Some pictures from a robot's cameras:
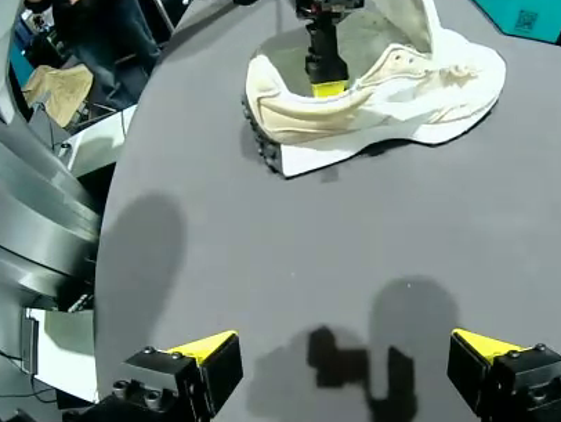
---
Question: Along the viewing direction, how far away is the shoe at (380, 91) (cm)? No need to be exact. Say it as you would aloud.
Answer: twenty-one centimetres

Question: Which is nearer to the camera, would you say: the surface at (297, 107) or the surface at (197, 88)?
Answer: the surface at (297, 107)

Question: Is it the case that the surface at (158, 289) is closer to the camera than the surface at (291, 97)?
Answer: no

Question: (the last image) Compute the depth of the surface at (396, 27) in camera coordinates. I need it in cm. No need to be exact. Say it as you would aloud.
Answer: twenty-two centimetres

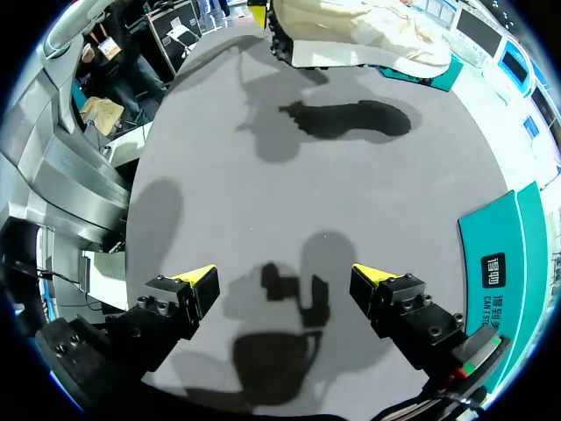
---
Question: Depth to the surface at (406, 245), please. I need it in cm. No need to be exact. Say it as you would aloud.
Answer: twenty-three centimetres

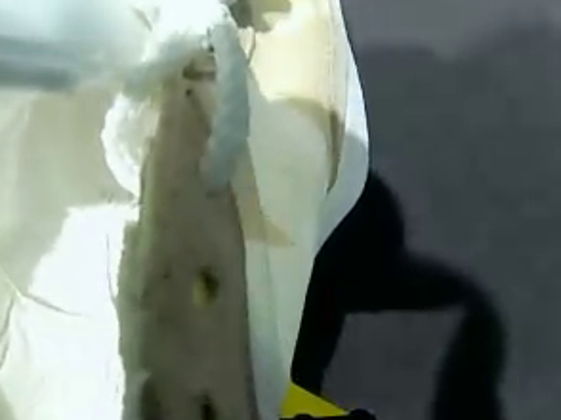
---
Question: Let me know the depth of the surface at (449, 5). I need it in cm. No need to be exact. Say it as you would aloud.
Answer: seventeen centimetres

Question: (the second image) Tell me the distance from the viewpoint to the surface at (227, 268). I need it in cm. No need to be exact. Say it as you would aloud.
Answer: twenty-three centimetres

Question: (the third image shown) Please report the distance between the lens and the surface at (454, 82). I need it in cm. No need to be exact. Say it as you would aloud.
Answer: seventeen centimetres

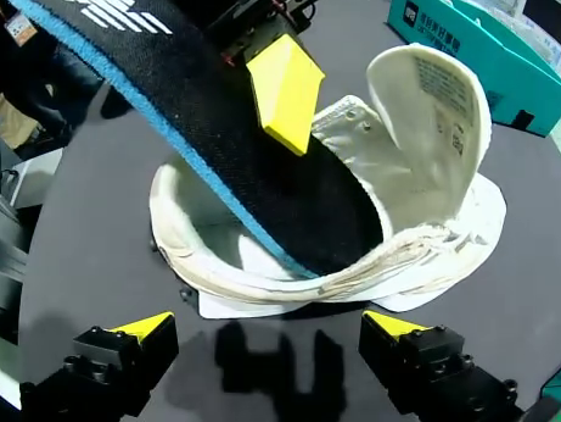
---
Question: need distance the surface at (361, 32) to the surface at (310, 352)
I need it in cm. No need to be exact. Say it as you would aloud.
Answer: fifty-seven centimetres

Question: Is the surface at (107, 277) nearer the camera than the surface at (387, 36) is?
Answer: yes

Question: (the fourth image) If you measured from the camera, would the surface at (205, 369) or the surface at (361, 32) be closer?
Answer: the surface at (205, 369)

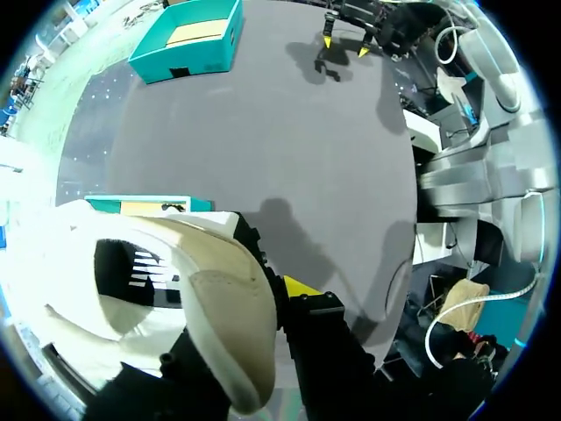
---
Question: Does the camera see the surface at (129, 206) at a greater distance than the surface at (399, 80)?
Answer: no

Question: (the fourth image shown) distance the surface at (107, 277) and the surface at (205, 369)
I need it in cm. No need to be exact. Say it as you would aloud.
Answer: thirteen centimetres

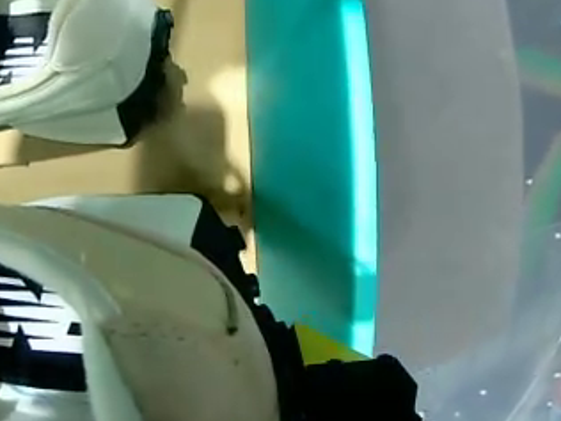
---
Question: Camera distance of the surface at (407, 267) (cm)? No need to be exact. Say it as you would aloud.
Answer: thirty centimetres

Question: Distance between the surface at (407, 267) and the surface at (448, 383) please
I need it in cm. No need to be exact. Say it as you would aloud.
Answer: seventeen centimetres

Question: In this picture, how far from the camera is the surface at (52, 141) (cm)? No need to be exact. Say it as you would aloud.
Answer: twenty centimetres

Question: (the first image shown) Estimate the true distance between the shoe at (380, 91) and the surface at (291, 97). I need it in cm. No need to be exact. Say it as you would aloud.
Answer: seven centimetres

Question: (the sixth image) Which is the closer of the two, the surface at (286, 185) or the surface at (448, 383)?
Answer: the surface at (286, 185)

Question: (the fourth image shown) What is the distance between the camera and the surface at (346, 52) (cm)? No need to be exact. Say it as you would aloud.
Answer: thirty-eight centimetres

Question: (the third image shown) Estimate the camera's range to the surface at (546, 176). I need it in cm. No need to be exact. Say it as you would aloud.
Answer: sixteen centimetres

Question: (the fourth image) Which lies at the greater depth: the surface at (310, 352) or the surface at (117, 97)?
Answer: the surface at (117, 97)

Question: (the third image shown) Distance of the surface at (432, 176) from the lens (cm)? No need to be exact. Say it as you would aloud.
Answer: seventeen centimetres

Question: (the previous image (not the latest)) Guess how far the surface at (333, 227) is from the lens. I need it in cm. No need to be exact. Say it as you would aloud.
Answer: forty-five centimetres

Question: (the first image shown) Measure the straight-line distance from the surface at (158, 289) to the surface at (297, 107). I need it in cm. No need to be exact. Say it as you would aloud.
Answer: twenty-two centimetres

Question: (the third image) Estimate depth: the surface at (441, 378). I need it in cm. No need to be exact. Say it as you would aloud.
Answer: eighteen centimetres

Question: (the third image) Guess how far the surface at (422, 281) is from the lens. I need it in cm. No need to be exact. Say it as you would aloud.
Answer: eighteen centimetres

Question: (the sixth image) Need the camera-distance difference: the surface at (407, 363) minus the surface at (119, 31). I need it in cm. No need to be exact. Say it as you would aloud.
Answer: twenty centimetres

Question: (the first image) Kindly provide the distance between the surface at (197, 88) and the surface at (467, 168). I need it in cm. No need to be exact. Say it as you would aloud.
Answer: thirty-seven centimetres

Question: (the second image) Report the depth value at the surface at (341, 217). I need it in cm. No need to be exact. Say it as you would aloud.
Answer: twenty-five centimetres

